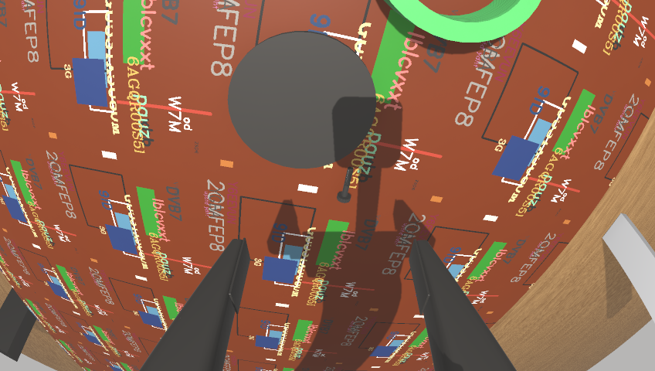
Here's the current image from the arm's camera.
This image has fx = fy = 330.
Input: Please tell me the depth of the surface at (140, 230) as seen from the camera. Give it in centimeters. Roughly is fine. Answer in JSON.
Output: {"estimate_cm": 25}
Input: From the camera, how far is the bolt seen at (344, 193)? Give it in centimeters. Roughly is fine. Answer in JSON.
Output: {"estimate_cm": 22}
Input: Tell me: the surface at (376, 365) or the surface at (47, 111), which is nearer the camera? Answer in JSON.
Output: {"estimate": "surface at (47, 111)"}
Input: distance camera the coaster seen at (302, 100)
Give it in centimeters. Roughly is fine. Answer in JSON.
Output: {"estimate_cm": 18}
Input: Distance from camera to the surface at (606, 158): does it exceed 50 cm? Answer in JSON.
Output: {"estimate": false}
